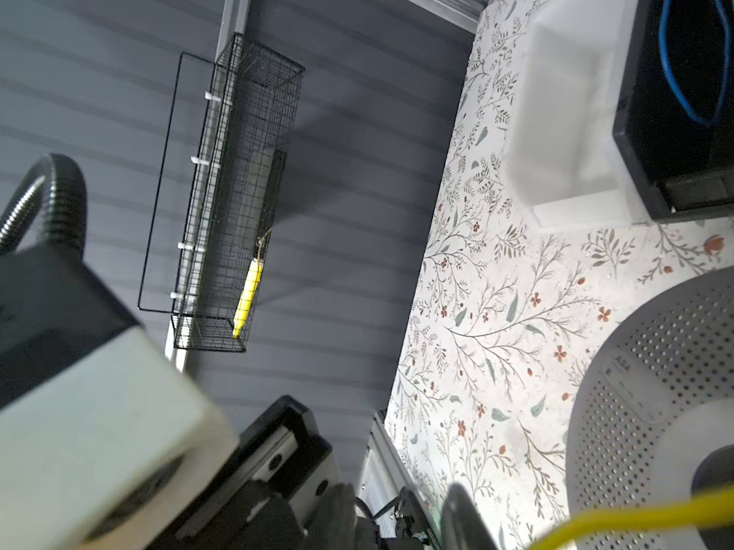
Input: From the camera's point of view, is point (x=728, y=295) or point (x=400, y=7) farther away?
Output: Point (x=400, y=7).
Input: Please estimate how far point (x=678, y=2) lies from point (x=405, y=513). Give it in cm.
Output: About 58.2 cm.
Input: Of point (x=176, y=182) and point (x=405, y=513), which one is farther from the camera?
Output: Point (x=176, y=182).
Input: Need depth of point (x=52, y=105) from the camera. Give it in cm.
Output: About 56.9 cm.
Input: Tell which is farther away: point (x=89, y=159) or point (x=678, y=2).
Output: Point (x=89, y=159).
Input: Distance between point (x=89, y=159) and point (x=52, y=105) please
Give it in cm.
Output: About 7.4 cm.
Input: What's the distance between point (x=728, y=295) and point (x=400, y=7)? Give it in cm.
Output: About 67.3 cm.
